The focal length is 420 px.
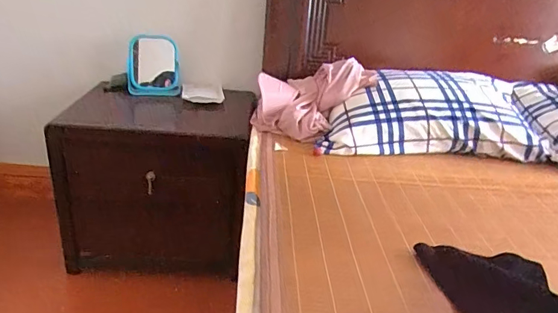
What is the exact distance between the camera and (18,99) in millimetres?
1557

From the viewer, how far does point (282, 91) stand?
1.128m

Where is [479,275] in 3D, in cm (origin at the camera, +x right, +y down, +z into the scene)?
(30.5, 18.1, 64.3)

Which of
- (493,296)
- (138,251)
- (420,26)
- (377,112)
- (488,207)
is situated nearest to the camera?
(493,296)

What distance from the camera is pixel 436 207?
841 mm

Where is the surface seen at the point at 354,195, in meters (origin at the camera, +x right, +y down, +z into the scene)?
(0.155, 0.080, 0.872)

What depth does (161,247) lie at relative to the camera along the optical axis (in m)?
1.234

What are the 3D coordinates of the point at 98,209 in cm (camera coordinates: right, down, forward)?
(-50.2, 14.8, 117.6)

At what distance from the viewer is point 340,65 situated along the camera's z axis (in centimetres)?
117.9

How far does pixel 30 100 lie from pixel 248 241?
1281 millimetres

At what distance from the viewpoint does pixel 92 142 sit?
108.9 centimetres

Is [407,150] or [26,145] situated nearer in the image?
[407,150]

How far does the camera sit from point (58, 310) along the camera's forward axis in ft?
4.530

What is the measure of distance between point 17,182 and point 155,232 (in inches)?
28.41

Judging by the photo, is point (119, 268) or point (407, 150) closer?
point (407, 150)

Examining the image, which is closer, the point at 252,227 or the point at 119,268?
the point at 252,227

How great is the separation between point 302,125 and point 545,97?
29.65 inches

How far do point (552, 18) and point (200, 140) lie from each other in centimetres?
119.4

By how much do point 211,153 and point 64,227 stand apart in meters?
0.492

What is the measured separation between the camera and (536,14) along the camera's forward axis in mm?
1386

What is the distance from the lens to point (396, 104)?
1070 millimetres

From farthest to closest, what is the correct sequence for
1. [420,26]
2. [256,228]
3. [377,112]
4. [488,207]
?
[420,26] > [377,112] > [488,207] > [256,228]

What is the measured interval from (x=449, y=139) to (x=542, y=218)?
0.961ft
